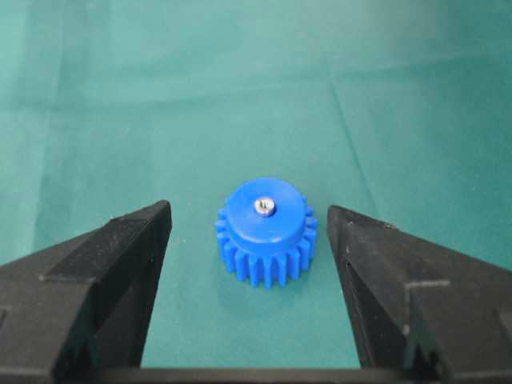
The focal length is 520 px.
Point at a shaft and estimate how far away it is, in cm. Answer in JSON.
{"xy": [264, 207], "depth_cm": 32.4}
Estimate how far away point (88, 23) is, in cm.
51.4
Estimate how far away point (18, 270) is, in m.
0.098
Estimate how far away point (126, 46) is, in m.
0.492
